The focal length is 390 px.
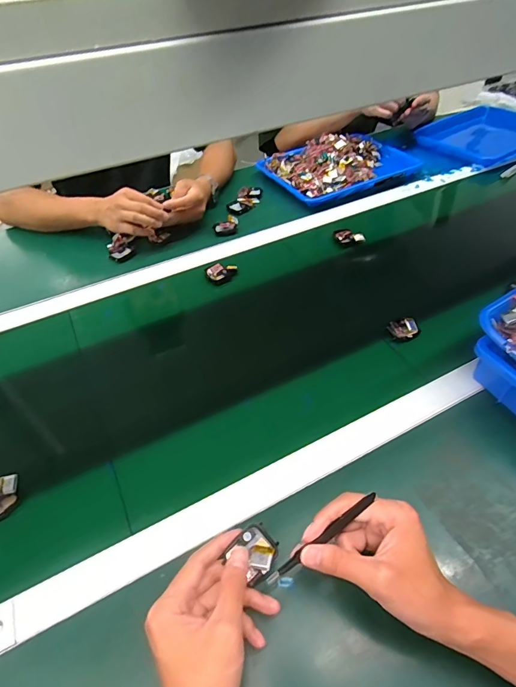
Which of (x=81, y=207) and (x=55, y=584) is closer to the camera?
(x=55, y=584)

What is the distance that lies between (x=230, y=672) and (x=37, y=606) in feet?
0.706

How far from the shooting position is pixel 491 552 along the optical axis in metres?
0.390

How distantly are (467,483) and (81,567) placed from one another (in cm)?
43.3

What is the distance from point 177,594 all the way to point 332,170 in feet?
2.812

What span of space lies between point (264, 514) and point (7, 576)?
326mm

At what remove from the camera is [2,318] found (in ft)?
2.104

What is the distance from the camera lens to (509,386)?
0.463 m

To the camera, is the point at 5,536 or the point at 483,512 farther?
the point at 5,536

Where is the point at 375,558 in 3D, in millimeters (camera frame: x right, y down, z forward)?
(95, 173, 318)

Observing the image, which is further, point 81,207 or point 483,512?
point 81,207

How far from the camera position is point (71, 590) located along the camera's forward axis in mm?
406

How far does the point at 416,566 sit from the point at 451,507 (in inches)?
5.42

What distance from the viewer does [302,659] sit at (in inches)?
13.56

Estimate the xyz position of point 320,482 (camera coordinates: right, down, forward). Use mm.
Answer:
(69, 154, 436)

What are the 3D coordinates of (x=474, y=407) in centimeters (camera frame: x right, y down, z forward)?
(27.9, 8.2, 50.9)

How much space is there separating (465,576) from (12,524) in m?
0.517

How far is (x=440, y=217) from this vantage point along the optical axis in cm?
224.6

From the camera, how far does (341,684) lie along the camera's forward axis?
1.098 ft

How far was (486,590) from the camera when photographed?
0.368 meters

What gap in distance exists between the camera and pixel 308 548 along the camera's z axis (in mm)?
328

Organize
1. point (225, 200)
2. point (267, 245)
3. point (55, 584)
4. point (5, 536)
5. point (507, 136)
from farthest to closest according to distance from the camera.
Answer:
point (507, 136), point (225, 200), point (267, 245), point (5, 536), point (55, 584)

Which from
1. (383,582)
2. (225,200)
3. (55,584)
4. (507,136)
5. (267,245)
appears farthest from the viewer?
(507,136)
